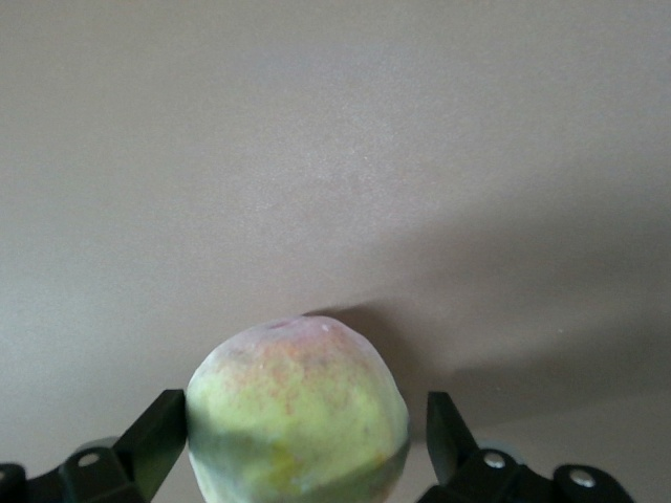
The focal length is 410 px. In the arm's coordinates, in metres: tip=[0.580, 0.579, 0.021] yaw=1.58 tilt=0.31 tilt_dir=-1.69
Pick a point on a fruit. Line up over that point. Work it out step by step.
Fruit: at (299, 414)
Spot straight below the gripper: (311, 400)
Error right in the picture ~ 0.009 m (measured parallel to the ground, though from here the point appears left of the landing spot)
Error up in the picture ~ 0.011 m (measured parallel to the ground, though from here the point appears below the landing spot)
Picture right, in the arm's axes = (cos(yaw), sin(yaw)) = (cos(1.58), sin(1.58)) = (-0.009, 1.000)
Picture up, in the arm's axes = (-sin(yaw), cos(yaw)) = (-1.000, -0.009)
Move = error right * picture right + error up * picture up = 0.009 * (-0.009, 1.000) + 0.011 * (-1.000, -0.009) = (-0.011, 0.009) m
New position = tip + move = (0.580, 0.579) + (-0.011, 0.009) = (0.569, 0.588) m
Length of the move = sqrt((-0.011)**2 + 0.009**2) = 0.014 m
Lined up already (within 0.02 m)? 0.014 < 0.02, so yes
